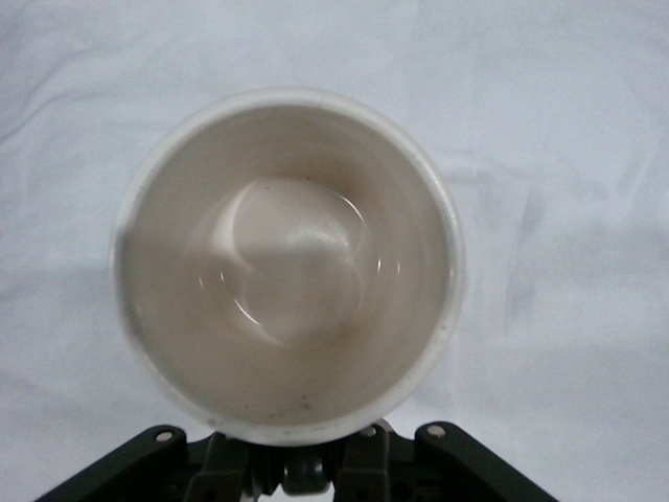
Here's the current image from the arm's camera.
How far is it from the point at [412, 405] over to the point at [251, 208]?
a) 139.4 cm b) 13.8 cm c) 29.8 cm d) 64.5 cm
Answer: b) 13.8 cm
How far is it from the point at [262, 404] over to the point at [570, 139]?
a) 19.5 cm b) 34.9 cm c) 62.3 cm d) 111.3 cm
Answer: a) 19.5 cm
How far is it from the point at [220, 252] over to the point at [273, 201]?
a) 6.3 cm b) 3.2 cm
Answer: b) 3.2 cm
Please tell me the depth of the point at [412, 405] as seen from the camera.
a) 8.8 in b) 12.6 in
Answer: a) 8.8 in
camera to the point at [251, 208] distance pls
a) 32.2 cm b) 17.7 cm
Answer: b) 17.7 cm
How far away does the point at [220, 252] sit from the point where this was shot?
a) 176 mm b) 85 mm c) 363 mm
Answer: a) 176 mm
